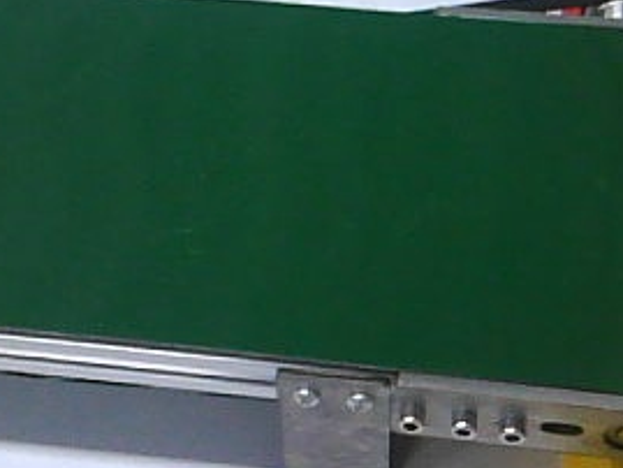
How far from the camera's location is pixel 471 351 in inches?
12.54

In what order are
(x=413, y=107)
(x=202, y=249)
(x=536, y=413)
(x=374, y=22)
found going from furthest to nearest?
(x=374, y=22) → (x=413, y=107) → (x=202, y=249) → (x=536, y=413)

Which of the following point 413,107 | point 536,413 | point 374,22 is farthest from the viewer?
point 374,22

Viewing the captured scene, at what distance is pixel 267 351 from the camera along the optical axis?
12.70 inches

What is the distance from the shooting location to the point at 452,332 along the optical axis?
0.323 metres

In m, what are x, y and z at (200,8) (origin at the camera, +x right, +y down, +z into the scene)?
(-0.040, -0.081, 0.413)

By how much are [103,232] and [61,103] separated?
2.34 inches

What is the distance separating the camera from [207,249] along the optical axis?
0.346 metres

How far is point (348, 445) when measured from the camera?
1.126ft

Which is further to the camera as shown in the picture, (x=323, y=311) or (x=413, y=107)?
(x=413, y=107)

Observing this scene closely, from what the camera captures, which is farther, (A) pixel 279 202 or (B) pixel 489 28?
(B) pixel 489 28

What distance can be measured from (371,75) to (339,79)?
1.1 centimetres

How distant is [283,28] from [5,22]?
3.91 inches

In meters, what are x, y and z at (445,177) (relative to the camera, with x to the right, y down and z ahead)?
(0.043, -0.018, 0.359)

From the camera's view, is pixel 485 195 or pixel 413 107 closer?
pixel 485 195

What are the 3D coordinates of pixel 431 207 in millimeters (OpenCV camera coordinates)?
(38, -8, 352)

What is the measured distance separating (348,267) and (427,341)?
35 mm

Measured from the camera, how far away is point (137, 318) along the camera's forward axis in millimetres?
332

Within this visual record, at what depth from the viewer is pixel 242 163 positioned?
0.366m

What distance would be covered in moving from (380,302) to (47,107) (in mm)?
136

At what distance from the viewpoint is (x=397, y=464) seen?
1.228ft

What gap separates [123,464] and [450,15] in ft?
0.633

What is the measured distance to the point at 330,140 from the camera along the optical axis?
0.371m
